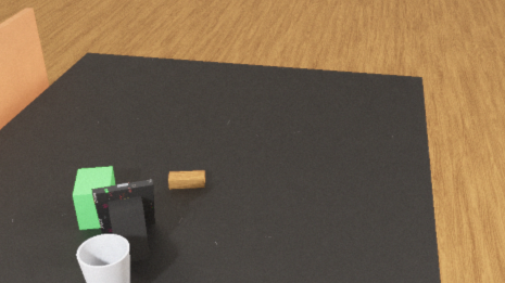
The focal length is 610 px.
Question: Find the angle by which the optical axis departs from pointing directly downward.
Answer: ~60°.

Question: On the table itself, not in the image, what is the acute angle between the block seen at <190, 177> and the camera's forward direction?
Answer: ~88°.

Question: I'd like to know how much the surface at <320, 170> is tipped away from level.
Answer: ~0°.

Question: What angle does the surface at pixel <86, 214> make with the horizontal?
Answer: ~90°.

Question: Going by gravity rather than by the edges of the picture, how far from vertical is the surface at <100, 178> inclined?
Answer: ~90°.

